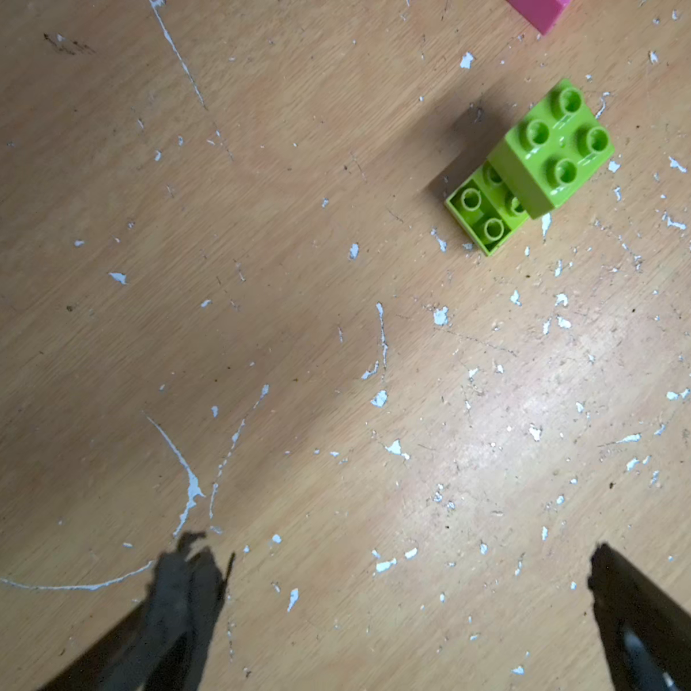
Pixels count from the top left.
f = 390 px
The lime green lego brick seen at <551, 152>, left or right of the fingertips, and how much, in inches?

Right by 2.2 in

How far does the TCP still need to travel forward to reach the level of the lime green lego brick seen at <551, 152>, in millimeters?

About 96 mm

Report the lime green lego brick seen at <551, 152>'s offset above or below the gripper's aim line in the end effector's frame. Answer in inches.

Up by 3.3 in

